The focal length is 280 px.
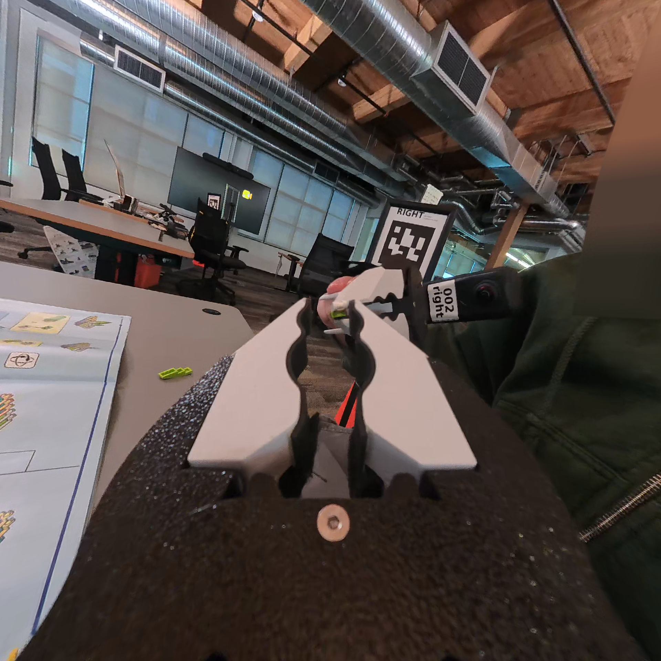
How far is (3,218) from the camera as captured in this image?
368.8 cm

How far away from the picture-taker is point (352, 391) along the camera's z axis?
987mm

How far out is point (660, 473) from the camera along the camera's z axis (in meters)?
0.171

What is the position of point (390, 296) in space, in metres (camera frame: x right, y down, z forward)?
(0.048, -0.027, 0.221)

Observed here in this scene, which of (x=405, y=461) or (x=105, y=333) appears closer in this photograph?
(x=405, y=461)

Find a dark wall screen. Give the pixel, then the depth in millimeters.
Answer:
(200, 186), 4964 millimeters

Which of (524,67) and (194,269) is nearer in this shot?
(524,67)

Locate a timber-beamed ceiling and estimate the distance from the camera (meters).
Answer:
[536, 71], 3.006 meters

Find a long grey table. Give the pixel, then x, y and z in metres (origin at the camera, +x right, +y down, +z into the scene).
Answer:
(107,229), at (-1.067, -0.485, 1.328)

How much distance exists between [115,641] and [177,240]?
224.9 centimetres

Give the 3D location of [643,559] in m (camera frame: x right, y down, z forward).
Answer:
(0.177, 0.129, 0.157)

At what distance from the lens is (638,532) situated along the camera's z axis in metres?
0.163

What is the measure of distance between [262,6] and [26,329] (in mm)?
4938

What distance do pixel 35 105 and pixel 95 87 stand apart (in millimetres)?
1004

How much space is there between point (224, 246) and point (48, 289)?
263.1 cm

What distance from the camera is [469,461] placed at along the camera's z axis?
0.064m

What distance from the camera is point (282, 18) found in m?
3.434

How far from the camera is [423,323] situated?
27.6 cm

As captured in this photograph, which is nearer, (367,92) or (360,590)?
(360,590)

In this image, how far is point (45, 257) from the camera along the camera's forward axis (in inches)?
106.70
